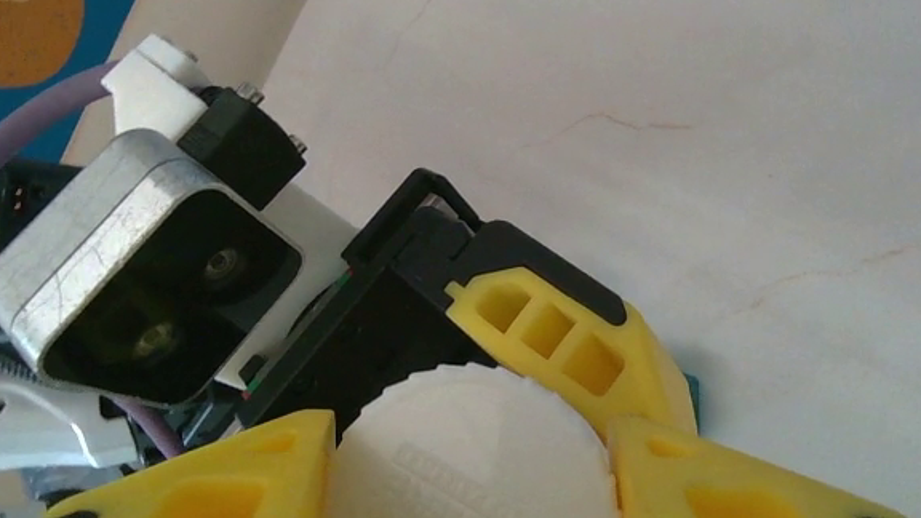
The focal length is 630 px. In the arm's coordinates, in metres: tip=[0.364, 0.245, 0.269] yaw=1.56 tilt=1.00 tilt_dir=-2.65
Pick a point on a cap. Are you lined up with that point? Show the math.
Cap: at (477, 493)
Spot straight below the gripper: (474, 445)
Gap right in the image ~ 0.009 m
Gap up in the image ~ -0.006 m
Image right, in the arm's axes = (cos(yaw), sin(yaw)) = (cos(1.56), sin(1.56)) = (0.011, 1.000)
Image up, in the arm's axes = (-sin(yaw), cos(yaw)) = (-1.000, 0.011)
Move = gap right * image right + gap up * image up = 0.009 * (0.011, 1.000) + (-0.006) * (-1.000, 0.011) = (0.006, 0.009) m
Target = tip + move = (0.364, 0.245) + (0.006, 0.009) = (0.370, 0.254) m
Distance to move = sqrt(0.006**2 + 0.009**2) = 0.011 m
Lined up (within 0.02 m)? 0.011 < 0.02, so yes
